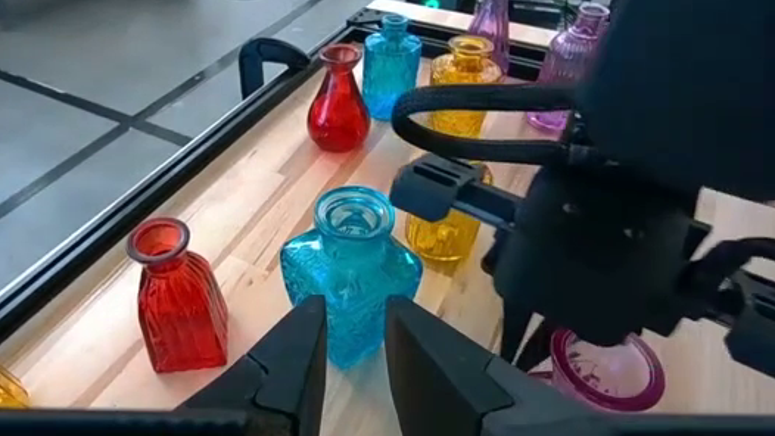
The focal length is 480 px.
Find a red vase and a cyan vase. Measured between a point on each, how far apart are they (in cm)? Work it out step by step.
Red vase: at (176, 302), depth ≈ 29.7 cm
Cyan vase: at (351, 265), depth ≈ 27.1 cm
Offset across the image ≈ 11.0 cm
Depth offset = 29.7 − 27.1 = 2.6 cm
Straight-line distance = √(offset across the image² + depth offset²) = √(11.0² + 2.6²) = 11.3 cm
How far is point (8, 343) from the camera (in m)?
0.353
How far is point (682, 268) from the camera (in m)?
0.169
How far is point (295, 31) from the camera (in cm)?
282.5
